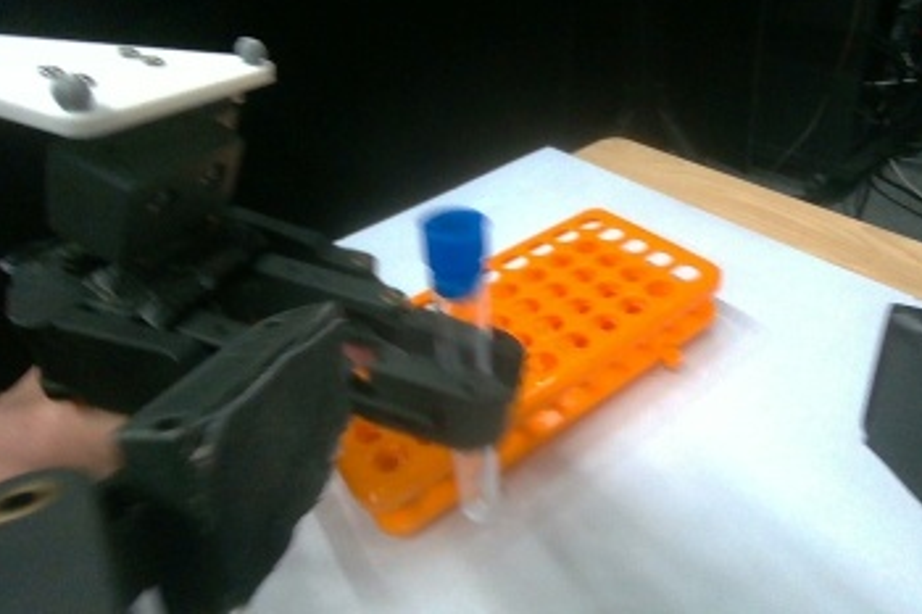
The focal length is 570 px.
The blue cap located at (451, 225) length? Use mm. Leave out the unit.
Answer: 22
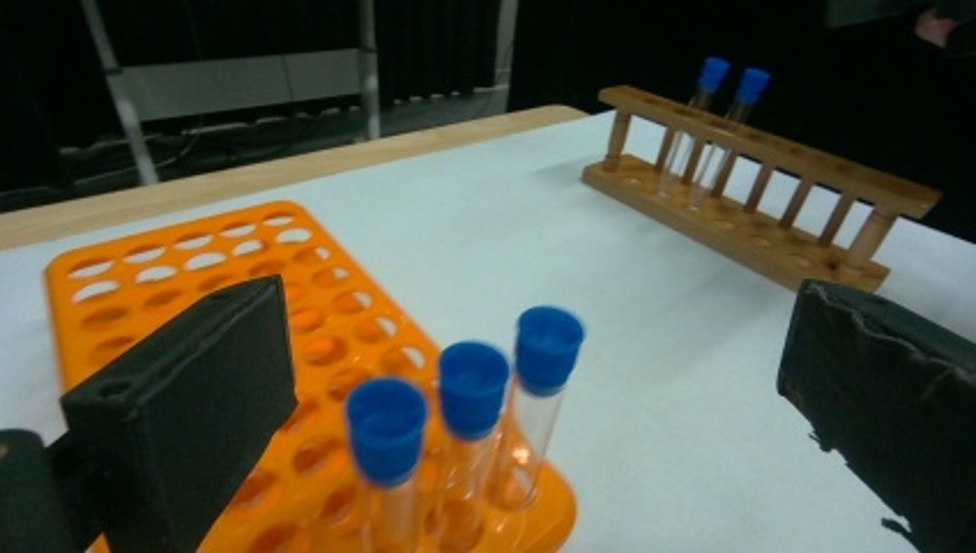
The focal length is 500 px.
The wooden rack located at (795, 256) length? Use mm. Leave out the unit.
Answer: 214
